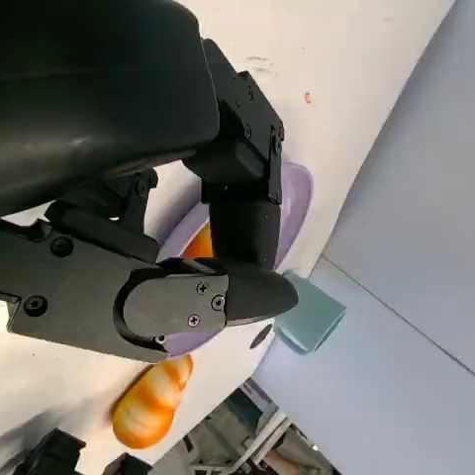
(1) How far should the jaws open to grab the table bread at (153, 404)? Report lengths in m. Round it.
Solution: My estimate is 0.05 m.
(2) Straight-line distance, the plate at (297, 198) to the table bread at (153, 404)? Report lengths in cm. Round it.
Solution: I get 23 cm.
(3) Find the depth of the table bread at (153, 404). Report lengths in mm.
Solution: The camera is 354 mm from the table bread at (153, 404).
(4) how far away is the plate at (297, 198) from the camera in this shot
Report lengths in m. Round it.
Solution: Somewhere near 0.36 m.
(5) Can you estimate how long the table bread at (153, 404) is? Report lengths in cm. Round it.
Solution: It measures roughly 10 cm.
